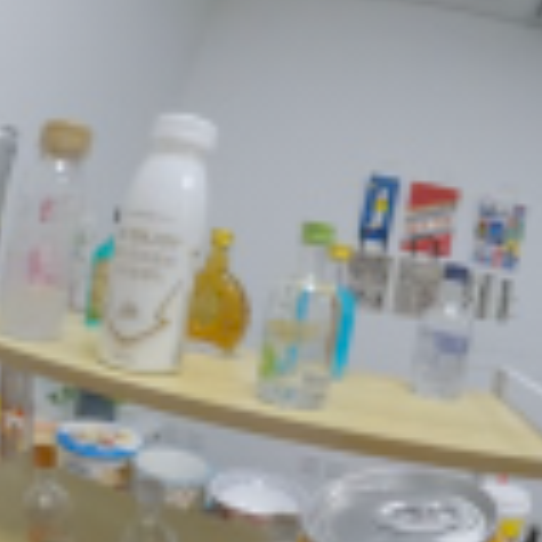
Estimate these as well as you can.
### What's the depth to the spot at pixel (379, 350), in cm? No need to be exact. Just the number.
201

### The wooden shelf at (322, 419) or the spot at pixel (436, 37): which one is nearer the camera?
wooden shelf at (322, 419)

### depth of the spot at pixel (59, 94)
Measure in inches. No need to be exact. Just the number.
57

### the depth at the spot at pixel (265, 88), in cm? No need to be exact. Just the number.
222

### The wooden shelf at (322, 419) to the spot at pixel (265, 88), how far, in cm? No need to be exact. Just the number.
219

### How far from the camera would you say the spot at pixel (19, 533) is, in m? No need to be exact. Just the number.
0.33

